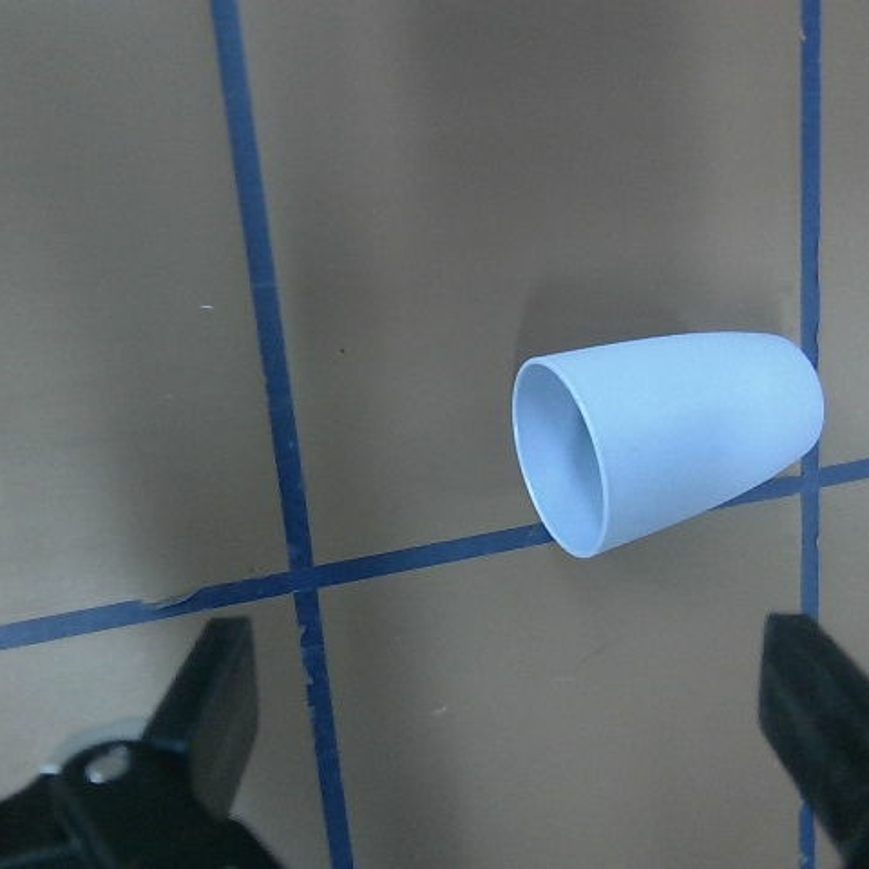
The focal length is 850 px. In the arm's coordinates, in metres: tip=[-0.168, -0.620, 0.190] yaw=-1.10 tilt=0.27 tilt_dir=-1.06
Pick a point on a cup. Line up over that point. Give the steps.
Cup: at (645, 433)
Going straight down, the gripper lands at: (357, 438)
Error right in the picture: about 0.088 m
Error up in the picture: about 0.011 m
Picture right, in the arm's axes = (cos(yaw), sin(yaw)) = (cos(-1.10), sin(-1.10)) = (0.454, -0.891)
Picture up, in the arm's axes = (-sin(yaw), cos(yaw)) = (0.891, 0.454)
Move = error right * picture right + error up * picture up = 0.088 * (0.454, -0.891) + 0.011 * (0.891, 0.454) = (0.050, -0.073) m
New position = tip + move = (-0.168, -0.620) + (0.050, -0.073) = (-0.118, -0.693) m
Distance to move = sqrt(0.050^2 + (-0.073)^2) = 0.088 m
Lined up already (within 0.02 m)? 0.088 >= 0.02, so no
